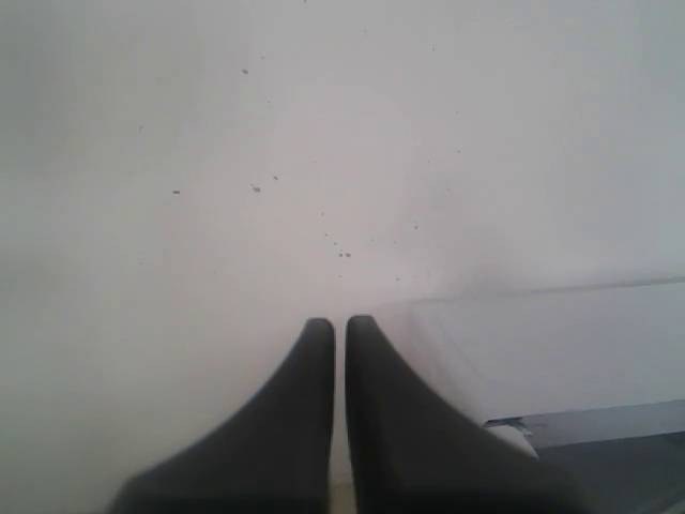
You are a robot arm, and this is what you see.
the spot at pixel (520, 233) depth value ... 64 centimeters.
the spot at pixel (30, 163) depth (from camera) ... 56 centimeters.
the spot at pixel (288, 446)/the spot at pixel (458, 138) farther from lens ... The spot at pixel (458, 138).
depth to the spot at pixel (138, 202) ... 58 centimeters.
